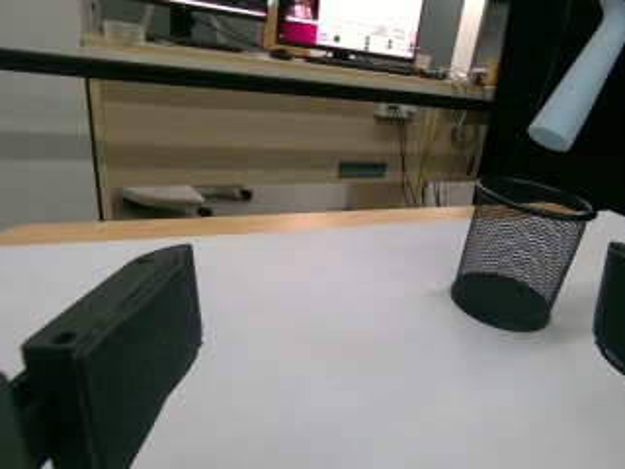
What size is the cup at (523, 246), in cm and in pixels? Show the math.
Physical size ≈ 12.4 cm
Opposite edges: (503, 329), (539, 184)
Size in pixels = √((539 - 503)² + (329 - 184)²) = 149 px
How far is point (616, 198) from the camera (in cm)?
113.9
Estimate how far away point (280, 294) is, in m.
0.330
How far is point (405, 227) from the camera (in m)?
0.497
